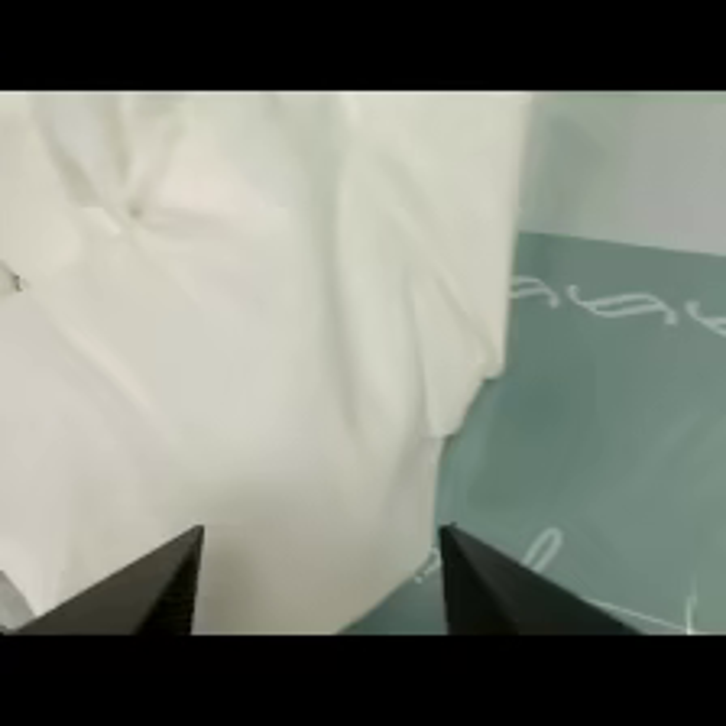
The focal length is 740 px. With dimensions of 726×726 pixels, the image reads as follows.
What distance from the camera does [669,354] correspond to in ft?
0.77

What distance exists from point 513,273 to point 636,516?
97 mm

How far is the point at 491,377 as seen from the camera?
0.27 m

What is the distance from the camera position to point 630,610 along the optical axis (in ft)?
0.91

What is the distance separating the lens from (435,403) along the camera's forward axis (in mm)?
276

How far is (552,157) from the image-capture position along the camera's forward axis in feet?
0.74

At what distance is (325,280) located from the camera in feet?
0.91

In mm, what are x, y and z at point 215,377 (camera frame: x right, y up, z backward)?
(-39, 10, -293)

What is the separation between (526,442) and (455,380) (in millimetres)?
34

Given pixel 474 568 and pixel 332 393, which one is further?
pixel 332 393

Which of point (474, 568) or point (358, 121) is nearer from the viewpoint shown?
point (474, 568)

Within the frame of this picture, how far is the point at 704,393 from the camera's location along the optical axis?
0.23 meters

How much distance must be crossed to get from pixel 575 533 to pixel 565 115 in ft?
0.48

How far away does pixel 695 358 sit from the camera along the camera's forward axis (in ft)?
0.76

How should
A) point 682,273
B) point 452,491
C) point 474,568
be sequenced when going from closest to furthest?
point 474,568 < point 682,273 < point 452,491

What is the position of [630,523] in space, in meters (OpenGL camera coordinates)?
(0.112, -0.043, -0.264)

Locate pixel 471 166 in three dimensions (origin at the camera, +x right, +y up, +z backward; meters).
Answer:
(0.050, 0.076, -0.238)

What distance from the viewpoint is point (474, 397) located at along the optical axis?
0.27 m

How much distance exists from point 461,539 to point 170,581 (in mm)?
71

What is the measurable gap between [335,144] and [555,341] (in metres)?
0.10

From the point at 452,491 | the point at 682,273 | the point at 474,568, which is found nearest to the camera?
the point at 474,568

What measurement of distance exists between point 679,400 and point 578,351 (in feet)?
0.11

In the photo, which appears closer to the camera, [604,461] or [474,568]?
[474,568]
